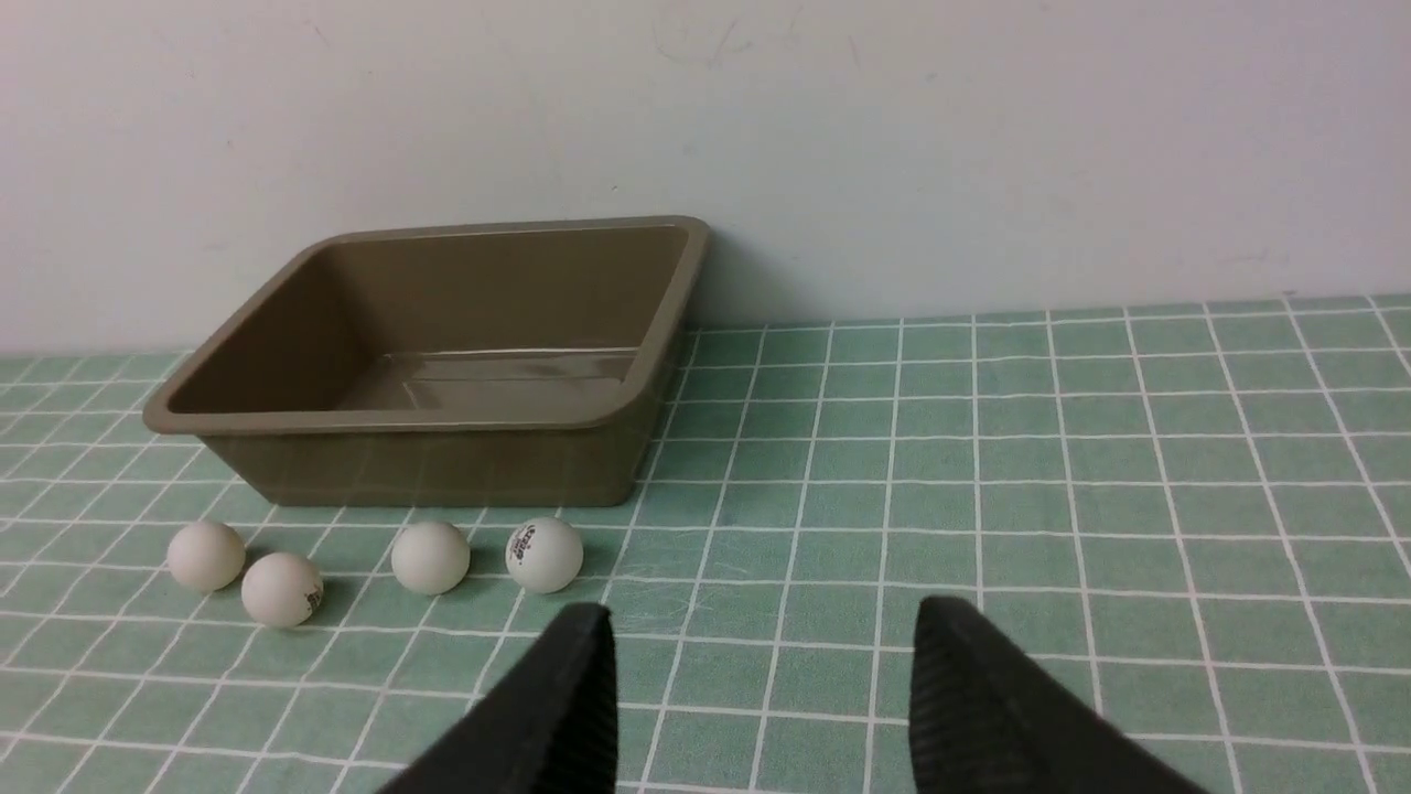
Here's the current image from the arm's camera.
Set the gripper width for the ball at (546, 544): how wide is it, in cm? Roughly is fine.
4 cm
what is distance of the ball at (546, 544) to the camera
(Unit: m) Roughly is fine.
It's about 0.52 m away.
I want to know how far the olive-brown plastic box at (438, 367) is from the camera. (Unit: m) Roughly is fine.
0.75 m or so.
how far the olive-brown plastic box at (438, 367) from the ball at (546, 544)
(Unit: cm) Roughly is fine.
approx 28 cm
